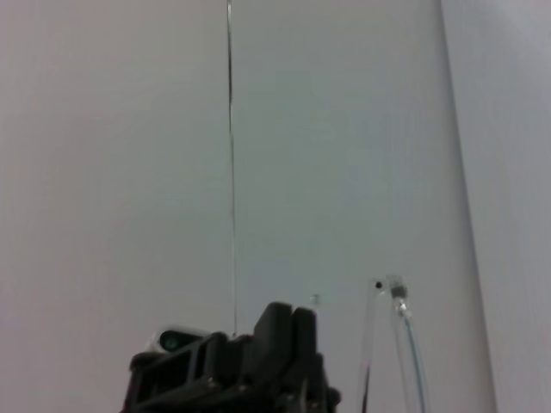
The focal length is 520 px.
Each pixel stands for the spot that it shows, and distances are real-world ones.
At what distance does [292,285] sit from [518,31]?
1.497 ft

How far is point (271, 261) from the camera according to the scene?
0.779 metres

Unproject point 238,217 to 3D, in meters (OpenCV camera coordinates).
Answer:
(-0.065, 0.014, 0.785)

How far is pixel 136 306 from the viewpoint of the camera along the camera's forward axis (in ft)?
2.462

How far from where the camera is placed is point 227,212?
78.4 centimetres

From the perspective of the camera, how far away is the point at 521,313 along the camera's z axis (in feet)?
2.172

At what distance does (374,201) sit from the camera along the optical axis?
2.622ft

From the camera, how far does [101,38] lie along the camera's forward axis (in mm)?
806

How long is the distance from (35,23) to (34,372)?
0.514 m

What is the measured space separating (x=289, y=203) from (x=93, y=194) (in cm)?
29.0

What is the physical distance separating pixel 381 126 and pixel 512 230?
251mm

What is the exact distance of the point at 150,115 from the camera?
795mm

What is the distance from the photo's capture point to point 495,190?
0.720 meters

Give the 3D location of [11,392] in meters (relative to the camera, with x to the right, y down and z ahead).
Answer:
(-0.362, 0.249, 0.706)

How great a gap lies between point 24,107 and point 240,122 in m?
0.321

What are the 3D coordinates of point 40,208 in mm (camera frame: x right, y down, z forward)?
(-350, 1, 762)

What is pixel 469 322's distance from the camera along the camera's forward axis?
0.771 m

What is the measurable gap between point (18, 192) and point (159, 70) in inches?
10.77
